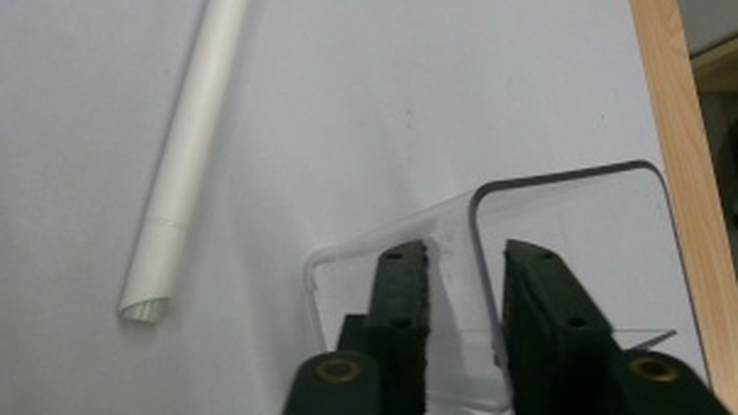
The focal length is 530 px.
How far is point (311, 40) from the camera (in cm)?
20.0
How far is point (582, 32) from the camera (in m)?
0.290
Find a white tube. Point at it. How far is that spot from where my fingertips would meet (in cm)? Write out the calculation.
Where the fingertips would meet: at (461, 282), depth ≈ 11.2 cm
White tube: at (189, 140), depth ≈ 16.6 cm
Ahead = object depth − fingertip depth = 16.6 − 11.2 = 5.4 cm
Right of the fingertips ≈ -8.1 cm
Down from the fingertips ≈ -4.1 cm
Distance = √(ahead² + right² + down²) = √(5.4² + (-8.1)² + (-4.1)²) = 10.6 cm
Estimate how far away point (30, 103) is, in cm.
14.9
